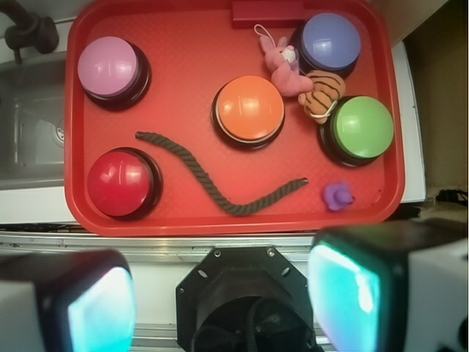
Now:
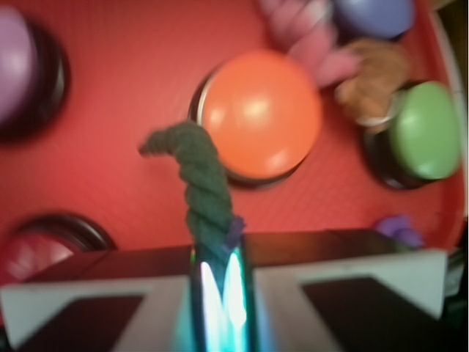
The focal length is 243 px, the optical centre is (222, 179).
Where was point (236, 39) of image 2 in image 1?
[245, 65]
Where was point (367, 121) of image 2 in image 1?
[312, 116]
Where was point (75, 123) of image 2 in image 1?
[150, 104]
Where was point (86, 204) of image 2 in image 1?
[150, 149]
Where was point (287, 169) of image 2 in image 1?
[264, 139]
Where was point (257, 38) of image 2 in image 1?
[258, 66]
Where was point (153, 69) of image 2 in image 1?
[196, 79]
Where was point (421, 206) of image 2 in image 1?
[362, 181]
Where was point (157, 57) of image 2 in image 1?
[199, 73]
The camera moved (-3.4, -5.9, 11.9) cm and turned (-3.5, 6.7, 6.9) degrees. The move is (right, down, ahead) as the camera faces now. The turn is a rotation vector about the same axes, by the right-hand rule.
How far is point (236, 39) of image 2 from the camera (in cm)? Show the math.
In image 1: (245, 65)
Lens distortion: small
With the camera's turn undone = (245, 65) rotated by (3.5, -6.7, -6.9) degrees = (202, 46)
Disparity in x = 202 − 236 = -34 px
Pixels from centre = 202 − 222 = -20 px
Depth = (focal length × move right − pixels from centre × move ahead) / disparity = (243 × (-3.4) − (-20) × 11.9) / (-34) = (-826.2 − (-238)) / (-34) = -588.2 / (-34) = 17.3 cm
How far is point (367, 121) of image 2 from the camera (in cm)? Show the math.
In image 1: (312, 116)
Lens distortion: small
With the camera's turn undone = (312, 116) rotated by (3.5, -6.7, -6.9) degrees = (273, 94)
Disparity in x = 273 − 367 = -94 px
Pixels from centre = 273 − 222 = 51 px
Depth = (focal length × move right − pixels from centre × move ahead) / disparity = (243 × (-3.4) − 51 × 11.9) / (-94) = (-826.2 − 606.9) / (-94) = -1433.1 / (-94) = 15.2 cm
